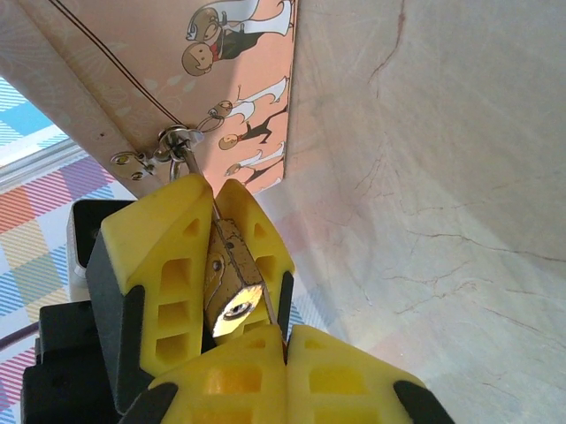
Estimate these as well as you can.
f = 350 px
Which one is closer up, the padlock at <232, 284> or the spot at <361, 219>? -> padlock at <232, 284>
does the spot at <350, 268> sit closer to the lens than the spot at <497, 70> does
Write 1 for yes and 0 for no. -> 0
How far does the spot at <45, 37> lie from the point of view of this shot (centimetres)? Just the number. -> 8.4
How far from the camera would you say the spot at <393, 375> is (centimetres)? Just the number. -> 6.5
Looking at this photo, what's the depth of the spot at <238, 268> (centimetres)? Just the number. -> 10.1
